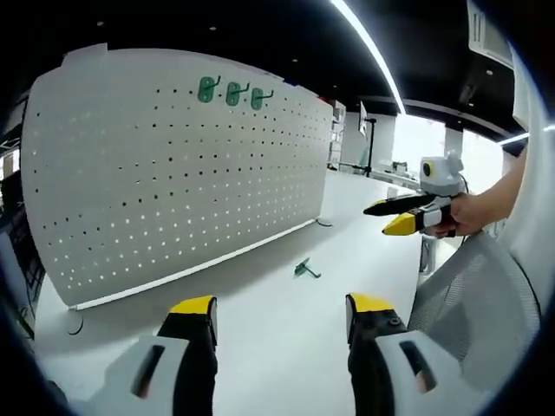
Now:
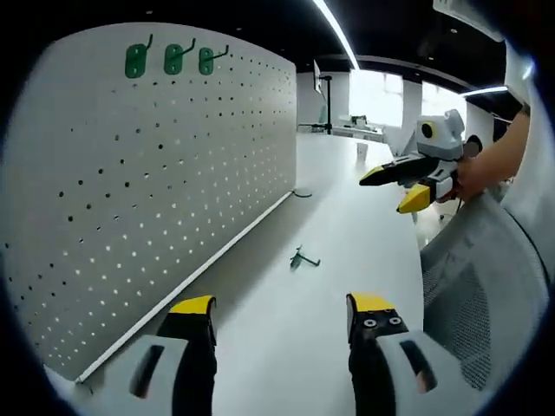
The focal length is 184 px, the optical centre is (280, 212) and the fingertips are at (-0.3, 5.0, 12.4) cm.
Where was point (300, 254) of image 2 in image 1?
[306, 265]
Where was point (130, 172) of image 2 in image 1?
[175, 169]
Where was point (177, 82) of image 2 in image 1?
[234, 112]
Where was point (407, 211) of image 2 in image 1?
[392, 234]
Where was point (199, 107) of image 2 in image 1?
[248, 133]
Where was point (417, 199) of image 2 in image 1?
[402, 224]
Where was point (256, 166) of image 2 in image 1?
[285, 189]
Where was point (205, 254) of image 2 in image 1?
[219, 251]
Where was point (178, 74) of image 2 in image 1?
[235, 106]
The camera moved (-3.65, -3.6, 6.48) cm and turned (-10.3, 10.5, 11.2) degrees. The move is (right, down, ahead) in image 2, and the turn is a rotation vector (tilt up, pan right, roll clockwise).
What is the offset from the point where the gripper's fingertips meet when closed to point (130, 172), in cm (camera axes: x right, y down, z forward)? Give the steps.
Match in image 1: (175, 169)
Lens distortion: too large to triangulate
Depth ≈ 14.2 cm
Right of the camera ≈ -15.7 cm
Down from the camera ≈ -4.2 cm
Offset = (right, down, depth) - fingertips = (-15.7, -4.2, 14.2) - (-0.3, 5.0, 12.4) = (-15.4, -9.2, 1.8) cm
Between the fingers? no
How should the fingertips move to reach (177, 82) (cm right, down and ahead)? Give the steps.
Match in image 1: (234, 112)
Lens distortion: too large to triangulate
Depth ≈ 15.1 cm
Right of the camera ≈ -12.2 cm
Down from the camera ≈ -15.3 cm
Offset = (right, down, depth) - fingertips = (-12.2, -15.3, 15.1) - (-0.3, 5.0, 12.4) = (-11.9, -20.3, 2.7) cm
Between the fingers? no
